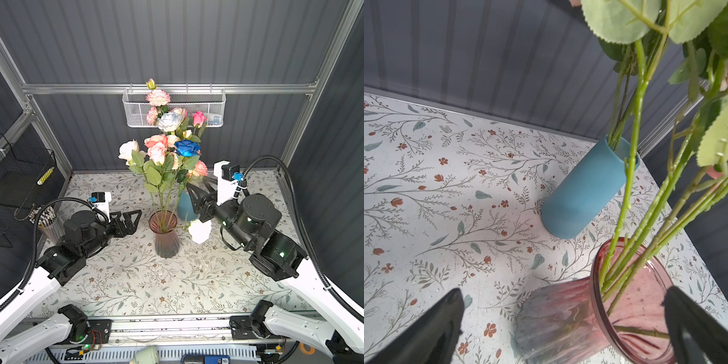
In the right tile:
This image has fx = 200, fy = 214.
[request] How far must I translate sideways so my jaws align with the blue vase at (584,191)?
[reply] 3.5 cm right or so.
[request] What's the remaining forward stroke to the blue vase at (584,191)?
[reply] Approx. 23.7 cm.
